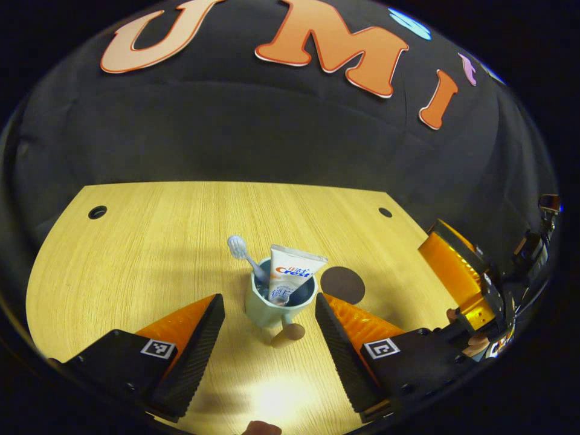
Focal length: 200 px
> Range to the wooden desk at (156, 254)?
The depth is 302 millimetres.
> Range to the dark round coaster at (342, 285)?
The depth is 353 millimetres.
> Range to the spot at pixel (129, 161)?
The depth is 379 millimetres.
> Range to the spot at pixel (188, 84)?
The depth is 288 millimetres.
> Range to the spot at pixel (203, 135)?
The depth is 407 millimetres.
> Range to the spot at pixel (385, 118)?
The depth is 458 millimetres.
